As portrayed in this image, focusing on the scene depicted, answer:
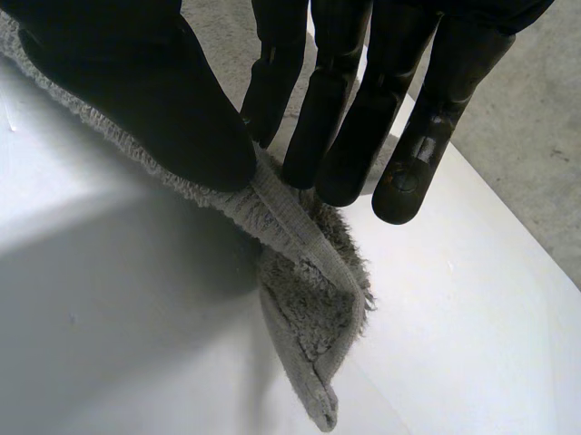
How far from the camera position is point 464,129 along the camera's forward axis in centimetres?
61.9

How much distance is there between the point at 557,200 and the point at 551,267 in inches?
4.43

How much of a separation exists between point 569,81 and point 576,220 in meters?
0.222

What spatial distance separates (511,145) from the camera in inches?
23.28

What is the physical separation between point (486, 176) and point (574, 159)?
0.124 m

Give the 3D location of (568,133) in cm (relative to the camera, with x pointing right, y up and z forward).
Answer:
(43.5, 12.5, 54.7)

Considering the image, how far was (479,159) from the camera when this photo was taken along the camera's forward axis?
62.3cm

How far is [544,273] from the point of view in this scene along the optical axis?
1.718 feet

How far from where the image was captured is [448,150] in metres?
0.603

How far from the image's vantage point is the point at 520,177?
60.0cm

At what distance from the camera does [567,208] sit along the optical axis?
581mm

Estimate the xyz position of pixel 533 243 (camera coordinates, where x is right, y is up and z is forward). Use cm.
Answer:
(40.1, -4.7, 57.7)

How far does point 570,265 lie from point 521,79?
325mm

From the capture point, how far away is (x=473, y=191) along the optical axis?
0.558m

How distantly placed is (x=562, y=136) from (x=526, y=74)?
0.111 m

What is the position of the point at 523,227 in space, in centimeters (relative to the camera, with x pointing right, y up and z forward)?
(40.0, -2.3, 60.1)

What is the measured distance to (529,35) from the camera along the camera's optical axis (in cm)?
53.1
